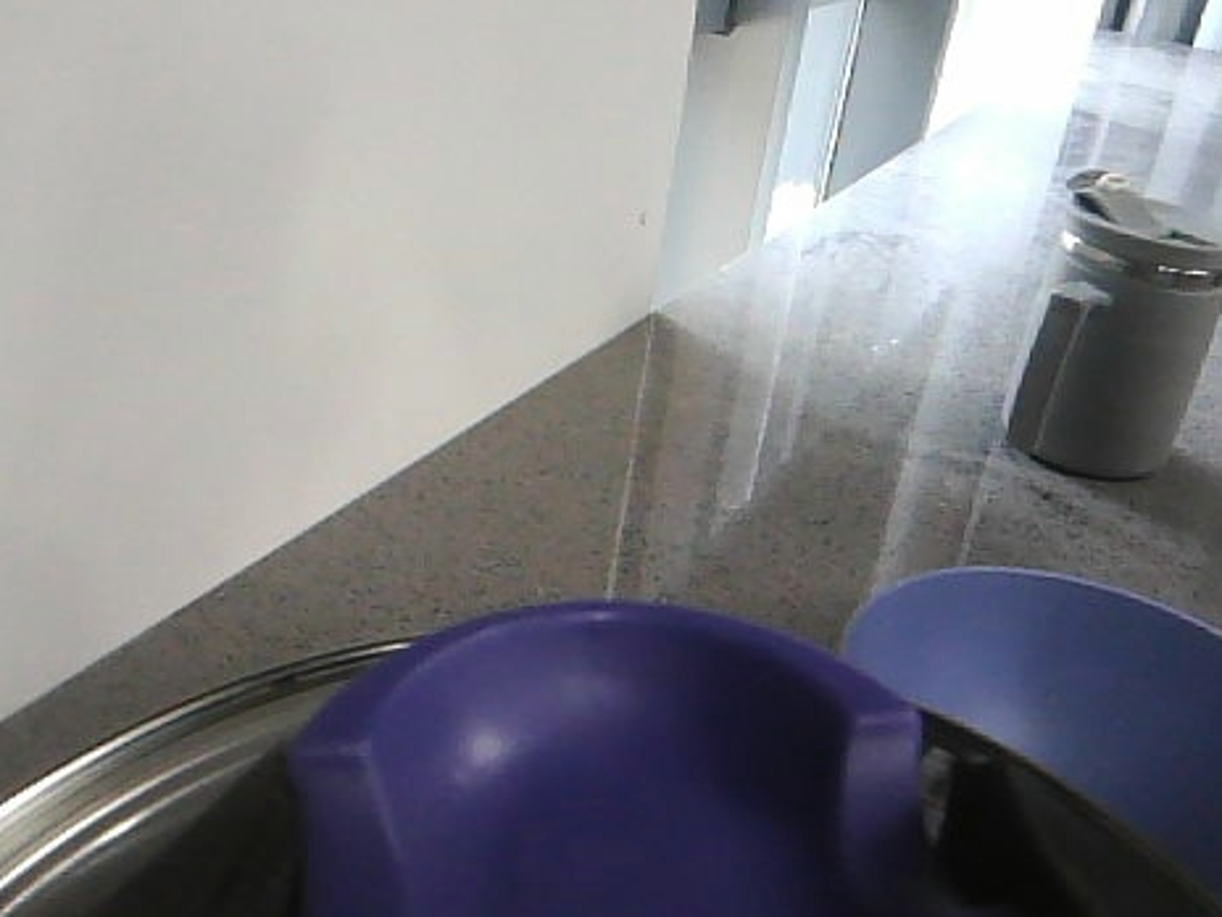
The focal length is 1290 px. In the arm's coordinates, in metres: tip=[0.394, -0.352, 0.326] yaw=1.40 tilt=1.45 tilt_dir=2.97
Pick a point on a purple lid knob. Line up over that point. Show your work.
Purple lid knob: at (646, 844)
Going straight down, the gripper lands at: (642, 841)
Error right in the picture ≈ -0.001 m
Error up in the picture ≈ -0.006 m
Picture right, in the arm's axes = (cos(yaw), sin(yaw)) = (cos(1.40), sin(1.40)) = (0.170, 0.985)
Picture up, in the arm's axes = (-sin(yaw), cos(yaw)) = (-0.985, 0.170)
Move = error right * picture right + error up * picture up = -0.001 * (0.170, 0.985) + (-0.006) * (-0.985, 0.170) = (0.006, -0.002) m
Target = tip + move = (0.394, -0.352) + (0.006, -0.002) = (0.400, -0.354) m
Distance to move = sqrt(0.006^2 + (-0.002)^2) = 0.006 m
Lined up to begin with (within 0.02 m)? 0.006 < 0.02, so yes
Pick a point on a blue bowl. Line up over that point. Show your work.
Blue bowl: at (1146, 707)
Going straight down, the gripper lands at: (642, 841)
Error right in the picture ≈ 0.188 m
Error up in the picture ≈ 0.263 m
Picture right, in the arm's axes = (cos(yaw), sin(yaw)) = (cos(1.40), sin(1.40)) = (0.170, 0.985)
Picture up, in the arm's axes = (-sin(yaw), cos(yaw)) = (-0.985, 0.170)
Move = error right * picture right + error up * picture up = 0.188 * (0.170, 0.985) + 0.263 * (-0.985, 0.170) = (-0.227, 0.230) m
Target = tip + move = (0.394, -0.352) + (-0.227, 0.230) = (0.167, -0.122) m
Distance to move = sqrt((-0.227)^2 + 0.230^2) = 0.323 m
Lined up to begin with (within 0.02 m)? 0.323 >= 0.02, so no
